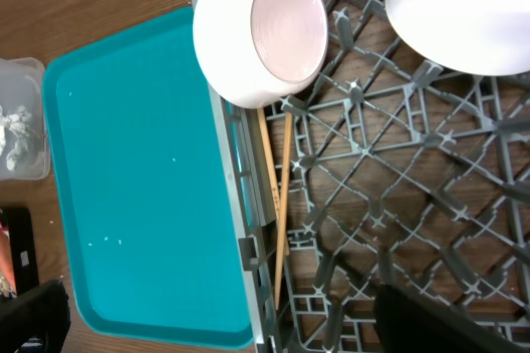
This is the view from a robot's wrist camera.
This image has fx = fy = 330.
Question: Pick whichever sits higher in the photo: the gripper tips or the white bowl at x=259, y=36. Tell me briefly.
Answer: The white bowl at x=259, y=36 is higher in the photo.

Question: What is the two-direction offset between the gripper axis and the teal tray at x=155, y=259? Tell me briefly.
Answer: Move 9.3 centimeters left and 21.2 centimeters down.

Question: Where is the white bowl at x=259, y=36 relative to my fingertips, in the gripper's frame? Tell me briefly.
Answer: Move 2.6 centimeters right, 6.7 centimeters up and 18.2 centimeters forward.

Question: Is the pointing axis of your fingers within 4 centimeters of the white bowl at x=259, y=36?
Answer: No.

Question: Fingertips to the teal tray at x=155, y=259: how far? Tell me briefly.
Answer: It's 36.7 centimeters.

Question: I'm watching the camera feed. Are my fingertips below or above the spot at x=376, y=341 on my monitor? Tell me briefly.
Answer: The fingertips appear above the spot at x=376, y=341 in the camera image.

